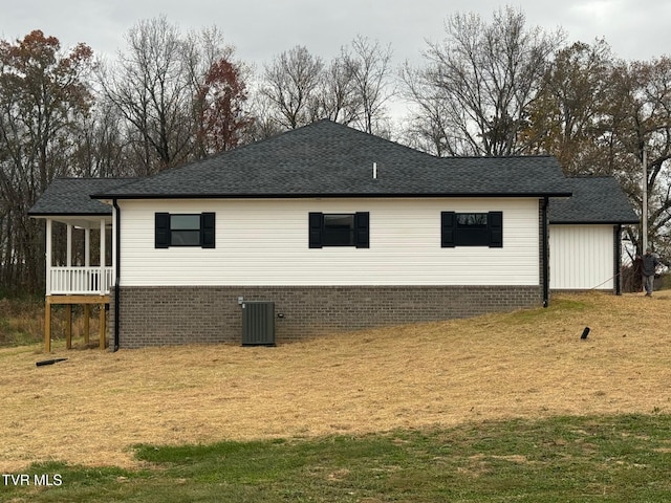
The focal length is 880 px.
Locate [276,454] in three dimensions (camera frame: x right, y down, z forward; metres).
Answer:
(-0.73, 2.50, 10.79)

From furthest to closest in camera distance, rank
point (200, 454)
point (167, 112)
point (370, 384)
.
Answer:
point (167, 112) → point (370, 384) → point (200, 454)

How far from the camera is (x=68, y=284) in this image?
24.6 metres

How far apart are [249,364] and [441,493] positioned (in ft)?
40.3

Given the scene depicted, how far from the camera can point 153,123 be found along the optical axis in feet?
160

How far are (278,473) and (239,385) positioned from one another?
26.3 feet

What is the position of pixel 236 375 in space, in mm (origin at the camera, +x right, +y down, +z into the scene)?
(-2113, 2649, 18672)

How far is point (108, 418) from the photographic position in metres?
13.9

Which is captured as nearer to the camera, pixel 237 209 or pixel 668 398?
pixel 668 398

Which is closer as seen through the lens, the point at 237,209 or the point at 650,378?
the point at 650,378

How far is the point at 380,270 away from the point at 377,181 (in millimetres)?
2475

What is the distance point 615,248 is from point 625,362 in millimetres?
10674

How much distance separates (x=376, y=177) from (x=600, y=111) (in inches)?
1082

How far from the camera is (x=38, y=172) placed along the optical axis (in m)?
49.5

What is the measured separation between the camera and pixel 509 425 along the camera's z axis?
11.8m

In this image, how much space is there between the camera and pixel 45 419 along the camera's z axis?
14.1 metres

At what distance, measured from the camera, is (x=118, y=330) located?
2356 centimetres

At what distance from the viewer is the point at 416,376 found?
17.2 meters

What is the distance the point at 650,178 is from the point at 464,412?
39.7 meters

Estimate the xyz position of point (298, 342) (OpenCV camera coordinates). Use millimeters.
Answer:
(-984, 2398, 23156)

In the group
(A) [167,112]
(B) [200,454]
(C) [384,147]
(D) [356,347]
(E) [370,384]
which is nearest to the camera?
(B) [200,454]

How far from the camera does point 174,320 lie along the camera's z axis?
23.5 metres

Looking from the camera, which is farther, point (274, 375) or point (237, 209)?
point (237, 209)
